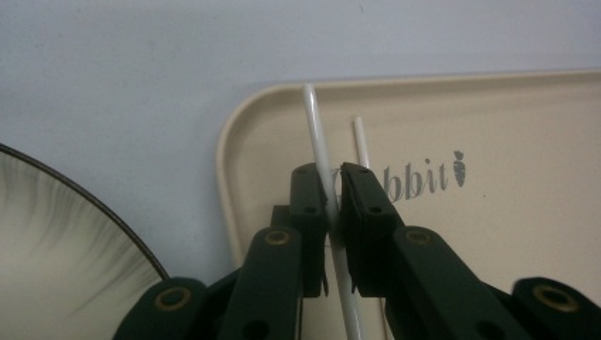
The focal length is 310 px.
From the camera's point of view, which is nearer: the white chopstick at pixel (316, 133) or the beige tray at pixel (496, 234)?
The white chopstick
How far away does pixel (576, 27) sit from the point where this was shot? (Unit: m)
0.261 metres
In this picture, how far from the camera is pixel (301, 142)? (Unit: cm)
13.3 centimetres
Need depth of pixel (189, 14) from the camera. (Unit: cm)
13.5 centimetres
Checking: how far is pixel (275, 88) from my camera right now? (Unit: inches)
5.0 inches
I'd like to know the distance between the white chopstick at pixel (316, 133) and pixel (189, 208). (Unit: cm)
6.0 centimetres
